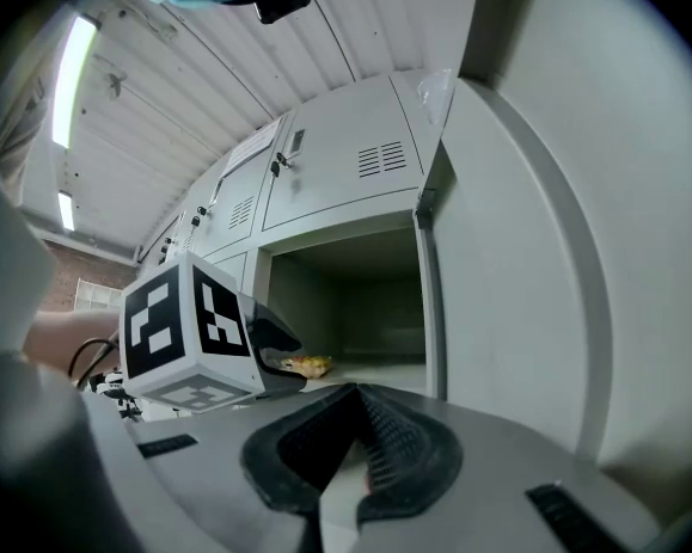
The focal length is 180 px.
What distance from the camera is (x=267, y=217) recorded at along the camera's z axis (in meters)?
0.295

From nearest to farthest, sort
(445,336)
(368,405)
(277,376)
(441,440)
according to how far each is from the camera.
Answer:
1. (441,440)
2. (368,405)
3. (445,336)
4. (277,376)

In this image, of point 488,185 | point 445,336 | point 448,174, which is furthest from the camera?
point 445,336

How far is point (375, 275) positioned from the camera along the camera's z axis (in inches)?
20.18

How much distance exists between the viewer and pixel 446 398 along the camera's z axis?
5.08 inches

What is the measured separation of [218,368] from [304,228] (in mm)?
206

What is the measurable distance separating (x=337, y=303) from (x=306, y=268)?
204mm

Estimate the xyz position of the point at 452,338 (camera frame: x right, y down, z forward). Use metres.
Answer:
(0.090, 0.052, 0.133)

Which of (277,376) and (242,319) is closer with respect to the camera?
(242,319)

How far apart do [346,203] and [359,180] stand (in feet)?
0.129

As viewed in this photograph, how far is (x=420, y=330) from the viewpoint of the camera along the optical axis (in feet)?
1.664

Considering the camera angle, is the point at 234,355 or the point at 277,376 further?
the point at 277,376

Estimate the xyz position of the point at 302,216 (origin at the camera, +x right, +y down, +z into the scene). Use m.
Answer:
(-0.064, -0.088, 0.260)

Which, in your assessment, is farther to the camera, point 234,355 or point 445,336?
point 445,336

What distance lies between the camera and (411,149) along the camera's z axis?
218mm

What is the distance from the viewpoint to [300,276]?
40.5 cm

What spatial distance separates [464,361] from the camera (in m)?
0.105

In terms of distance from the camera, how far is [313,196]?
0.859ft

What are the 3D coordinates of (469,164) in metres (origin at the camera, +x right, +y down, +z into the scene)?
(0.060, -0.058, 0.072)

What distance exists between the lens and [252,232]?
0.991ft

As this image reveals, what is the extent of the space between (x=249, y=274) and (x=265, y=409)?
0.824 ft

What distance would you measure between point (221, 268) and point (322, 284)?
255 millimetres

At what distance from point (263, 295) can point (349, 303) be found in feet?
1.251
